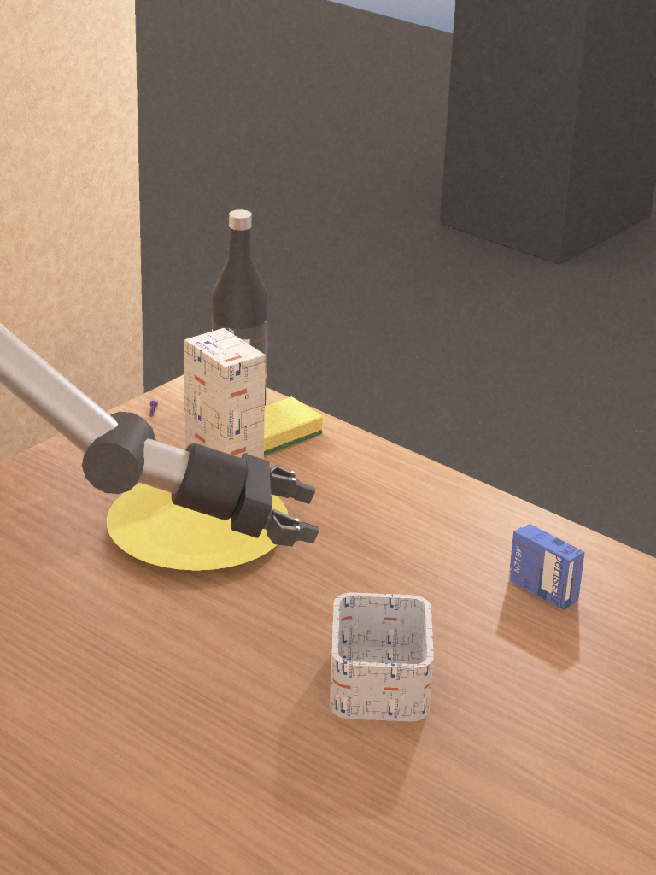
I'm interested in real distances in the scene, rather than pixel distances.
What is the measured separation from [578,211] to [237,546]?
328.3 centimetres

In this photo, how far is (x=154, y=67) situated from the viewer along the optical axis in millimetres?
6743

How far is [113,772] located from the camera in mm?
1748

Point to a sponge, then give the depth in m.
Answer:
[289,425], 2.330 m

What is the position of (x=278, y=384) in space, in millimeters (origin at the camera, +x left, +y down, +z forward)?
(131, -137, 4460)

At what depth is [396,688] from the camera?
1.812 metres

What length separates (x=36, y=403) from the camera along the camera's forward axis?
178.8 centimetres

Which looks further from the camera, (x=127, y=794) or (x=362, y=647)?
(x=362, y=647)

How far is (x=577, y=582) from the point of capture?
2.019 metres

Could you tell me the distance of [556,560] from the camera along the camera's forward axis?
6.568ft

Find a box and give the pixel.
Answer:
[546,566]

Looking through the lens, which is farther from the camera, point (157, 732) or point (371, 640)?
point (371, 640)

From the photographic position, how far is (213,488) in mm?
1803

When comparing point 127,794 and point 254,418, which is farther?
point 254,418

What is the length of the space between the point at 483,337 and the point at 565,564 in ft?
9.140

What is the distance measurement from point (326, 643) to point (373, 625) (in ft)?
0.205

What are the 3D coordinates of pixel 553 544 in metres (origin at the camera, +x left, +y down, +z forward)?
(-0.266, 0.126, 2.014)

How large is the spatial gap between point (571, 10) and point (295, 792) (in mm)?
3554

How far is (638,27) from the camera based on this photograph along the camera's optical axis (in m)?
5.059
